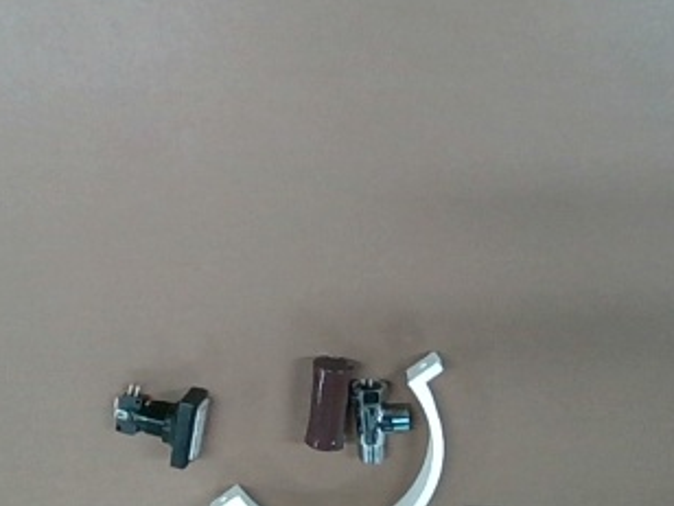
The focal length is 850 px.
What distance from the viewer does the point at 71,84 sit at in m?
0.567

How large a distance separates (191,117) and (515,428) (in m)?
0.321

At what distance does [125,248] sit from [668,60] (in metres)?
0.392

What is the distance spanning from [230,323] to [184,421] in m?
0.076

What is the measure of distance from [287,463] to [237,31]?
311mm

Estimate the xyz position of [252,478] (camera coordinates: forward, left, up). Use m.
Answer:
(0.628, 0.063, -0.166)

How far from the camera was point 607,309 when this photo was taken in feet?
2.020

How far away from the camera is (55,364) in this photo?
60.4 cm

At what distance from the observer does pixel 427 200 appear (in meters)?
0.595

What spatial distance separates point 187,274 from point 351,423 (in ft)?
0.524

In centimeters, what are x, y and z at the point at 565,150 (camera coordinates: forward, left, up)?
(59.3, -15.5, 7.1)

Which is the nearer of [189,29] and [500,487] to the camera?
[189,29]

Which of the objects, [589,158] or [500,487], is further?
[500,487]

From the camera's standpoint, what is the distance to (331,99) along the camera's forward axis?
578 mm

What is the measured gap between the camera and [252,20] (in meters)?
0.565

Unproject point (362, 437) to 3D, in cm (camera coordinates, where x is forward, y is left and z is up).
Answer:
(60.7, -1.7, -13.0)

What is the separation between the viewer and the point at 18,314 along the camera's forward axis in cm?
59.6

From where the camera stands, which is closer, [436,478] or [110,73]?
[110,73]

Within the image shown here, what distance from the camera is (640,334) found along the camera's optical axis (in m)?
0.620

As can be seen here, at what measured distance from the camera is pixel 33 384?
1.989ft

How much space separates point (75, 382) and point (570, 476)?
1.207 ft
